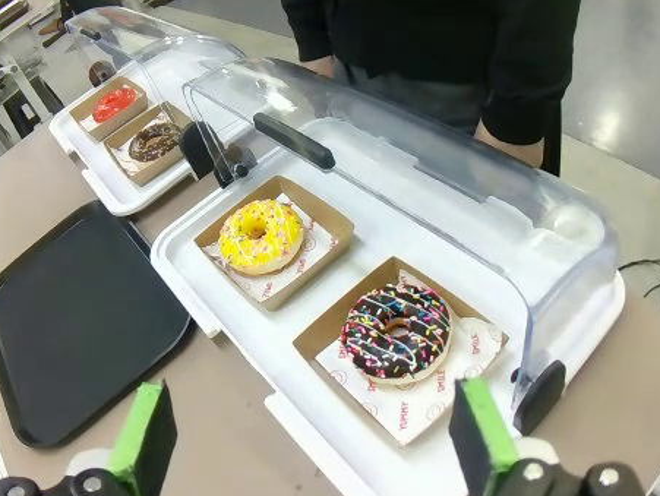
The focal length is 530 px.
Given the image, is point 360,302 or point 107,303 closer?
point 360,302

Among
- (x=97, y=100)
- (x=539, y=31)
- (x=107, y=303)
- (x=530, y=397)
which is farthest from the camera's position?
(x=97, y=100)

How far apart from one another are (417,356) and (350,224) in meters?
0.16

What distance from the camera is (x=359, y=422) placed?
1.389 ft

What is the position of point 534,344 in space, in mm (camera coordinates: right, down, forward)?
(127, 60, 311)

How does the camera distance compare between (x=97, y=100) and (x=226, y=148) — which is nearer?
(x=226, y=148)

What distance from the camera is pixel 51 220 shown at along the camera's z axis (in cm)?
78.0

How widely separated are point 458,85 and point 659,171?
105.2 centimetres

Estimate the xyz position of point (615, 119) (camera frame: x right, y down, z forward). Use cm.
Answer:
(90.5, -39.5, 148.8)

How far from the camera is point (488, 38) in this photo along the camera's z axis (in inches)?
21.54

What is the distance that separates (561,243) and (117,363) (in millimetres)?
488

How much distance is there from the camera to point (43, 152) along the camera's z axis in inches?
37.53

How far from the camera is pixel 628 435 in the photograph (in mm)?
343

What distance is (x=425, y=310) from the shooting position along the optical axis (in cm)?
44.1

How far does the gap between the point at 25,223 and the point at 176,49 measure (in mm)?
404

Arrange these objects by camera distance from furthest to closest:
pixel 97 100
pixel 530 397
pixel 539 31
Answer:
pixel 97 100 → pixel 539 31 → pixel 530 397

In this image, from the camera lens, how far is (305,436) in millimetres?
420

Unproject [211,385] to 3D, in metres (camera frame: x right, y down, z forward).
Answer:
(-0.117, 0.139, 0.514)

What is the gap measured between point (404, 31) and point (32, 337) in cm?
61.6

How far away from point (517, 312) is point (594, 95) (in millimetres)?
1464

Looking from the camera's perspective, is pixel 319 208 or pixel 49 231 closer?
pixel 319 208

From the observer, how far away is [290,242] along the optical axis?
0.53 meters

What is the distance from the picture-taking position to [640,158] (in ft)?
4.47
